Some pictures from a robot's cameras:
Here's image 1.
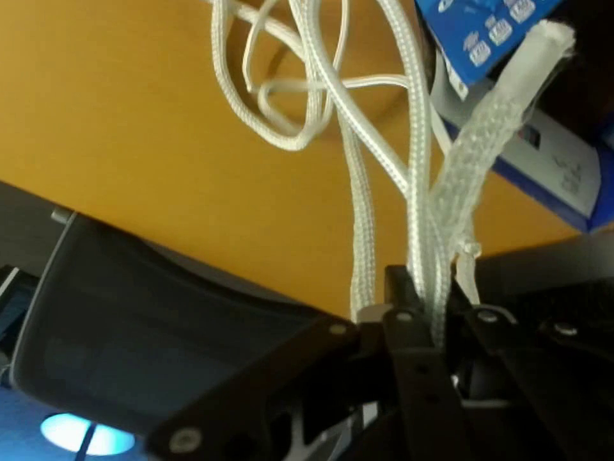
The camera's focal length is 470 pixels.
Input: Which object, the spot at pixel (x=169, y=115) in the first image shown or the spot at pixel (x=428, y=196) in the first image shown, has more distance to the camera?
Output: the spot at pixel (x=169, y=115) in the first image shown
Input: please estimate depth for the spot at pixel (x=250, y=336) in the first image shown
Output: 0.788 m
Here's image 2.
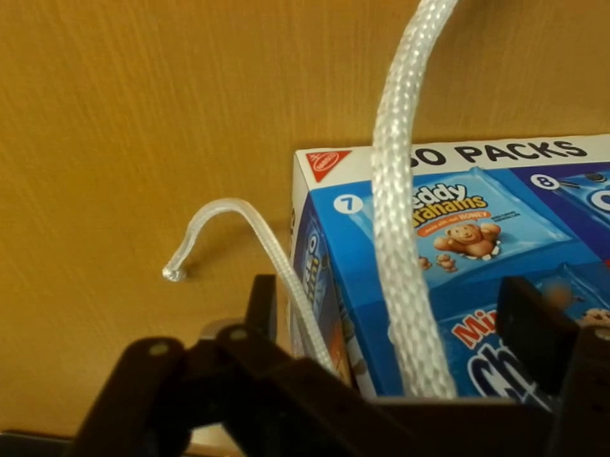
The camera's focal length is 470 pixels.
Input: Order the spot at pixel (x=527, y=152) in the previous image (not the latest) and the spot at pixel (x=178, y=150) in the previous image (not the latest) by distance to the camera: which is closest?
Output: the spot at pixel (x=527, y=152) in the previous image (not the latest)
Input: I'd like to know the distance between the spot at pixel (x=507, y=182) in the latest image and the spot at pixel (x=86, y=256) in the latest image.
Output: 0.262 m
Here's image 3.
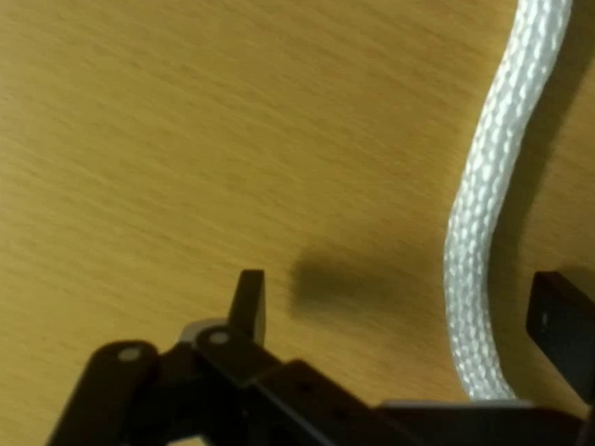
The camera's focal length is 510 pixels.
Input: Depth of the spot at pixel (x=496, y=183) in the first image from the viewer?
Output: 0.568 m
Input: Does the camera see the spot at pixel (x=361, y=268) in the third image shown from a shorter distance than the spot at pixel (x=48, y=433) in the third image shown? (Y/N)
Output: Y
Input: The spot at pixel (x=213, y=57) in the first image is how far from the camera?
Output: 0.484 m
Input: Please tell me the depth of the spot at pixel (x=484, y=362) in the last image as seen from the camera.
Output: 0.158 m
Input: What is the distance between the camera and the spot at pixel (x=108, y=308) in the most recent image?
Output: 0.176 m
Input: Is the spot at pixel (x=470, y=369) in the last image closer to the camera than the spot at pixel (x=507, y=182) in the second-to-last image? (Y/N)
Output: Y
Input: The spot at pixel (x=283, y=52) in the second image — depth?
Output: 0.239 m
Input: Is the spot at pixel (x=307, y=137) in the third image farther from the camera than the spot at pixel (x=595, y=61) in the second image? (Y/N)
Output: N
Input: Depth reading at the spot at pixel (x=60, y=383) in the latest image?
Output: 0.186 m
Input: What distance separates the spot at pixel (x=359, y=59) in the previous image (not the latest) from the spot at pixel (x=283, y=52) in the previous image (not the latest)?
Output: 0.042 m
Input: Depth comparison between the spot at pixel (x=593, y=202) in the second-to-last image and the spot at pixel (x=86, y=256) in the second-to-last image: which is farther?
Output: the spot at pixel (x=86, y=256) in the second-to-last image
